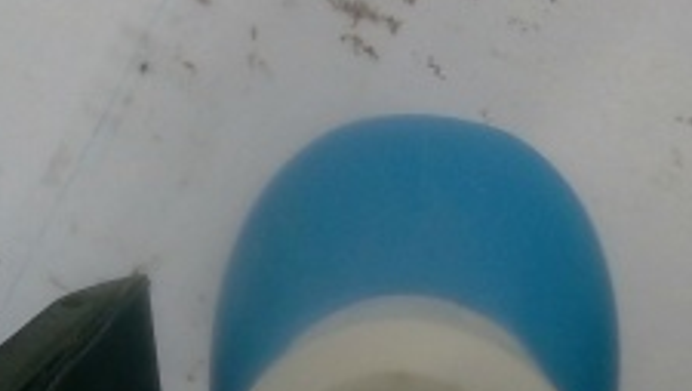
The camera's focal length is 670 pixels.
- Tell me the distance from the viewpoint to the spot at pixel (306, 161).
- 23.5 centimetres.
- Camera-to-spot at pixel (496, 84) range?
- 23.3 centimetres.
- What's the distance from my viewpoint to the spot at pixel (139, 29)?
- 24.7 centimetres.
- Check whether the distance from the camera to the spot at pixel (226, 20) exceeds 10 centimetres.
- Yes.
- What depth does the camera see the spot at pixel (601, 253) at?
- 23.1 centimetres.
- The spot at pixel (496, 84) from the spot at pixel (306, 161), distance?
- 7.1 centimetres.
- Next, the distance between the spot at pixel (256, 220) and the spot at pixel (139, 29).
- 8.1 centimetres.
